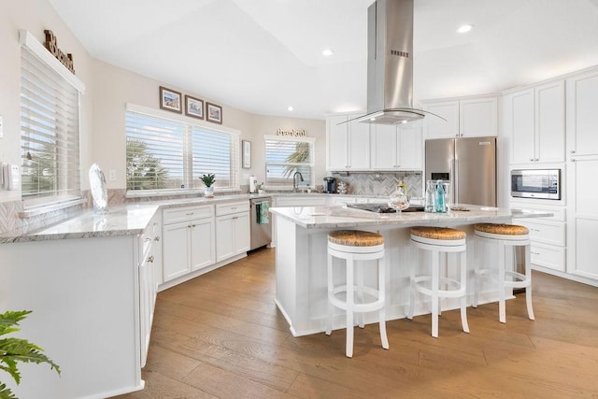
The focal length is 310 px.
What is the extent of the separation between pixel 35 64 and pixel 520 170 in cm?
503

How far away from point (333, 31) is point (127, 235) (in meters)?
2.95

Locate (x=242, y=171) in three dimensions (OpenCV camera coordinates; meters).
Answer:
(-0.97, -0.48, 5.38)

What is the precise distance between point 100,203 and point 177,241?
103 cm

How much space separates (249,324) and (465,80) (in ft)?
14.1

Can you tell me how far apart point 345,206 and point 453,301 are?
131cm

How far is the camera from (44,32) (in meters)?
2.09

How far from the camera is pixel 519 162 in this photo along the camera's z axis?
409cm

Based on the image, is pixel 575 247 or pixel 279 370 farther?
pixel 575 247

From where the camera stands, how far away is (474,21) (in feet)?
10.7

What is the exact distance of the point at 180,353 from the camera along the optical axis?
206 centimetres

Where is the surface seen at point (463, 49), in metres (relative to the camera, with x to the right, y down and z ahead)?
(2.09, -1.89, 3.95)

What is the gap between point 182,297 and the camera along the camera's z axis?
10.0 feet

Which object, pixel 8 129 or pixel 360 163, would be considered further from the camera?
pixel 360 163

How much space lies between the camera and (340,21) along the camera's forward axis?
10.4ft

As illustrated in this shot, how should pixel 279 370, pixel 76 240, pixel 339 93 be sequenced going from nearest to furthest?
pixel 76 240
pixel 279 370
pixel 339 93

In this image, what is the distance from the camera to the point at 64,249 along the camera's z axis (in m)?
1.58

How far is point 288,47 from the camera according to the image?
372 cm

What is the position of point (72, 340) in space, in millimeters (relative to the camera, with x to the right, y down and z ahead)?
(-1155, 719, 1592)

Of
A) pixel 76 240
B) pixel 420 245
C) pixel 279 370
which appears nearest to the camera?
pixel 76 240

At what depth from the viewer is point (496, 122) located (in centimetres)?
436

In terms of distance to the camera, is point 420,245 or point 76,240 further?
point 420,245

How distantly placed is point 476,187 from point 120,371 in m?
4.49
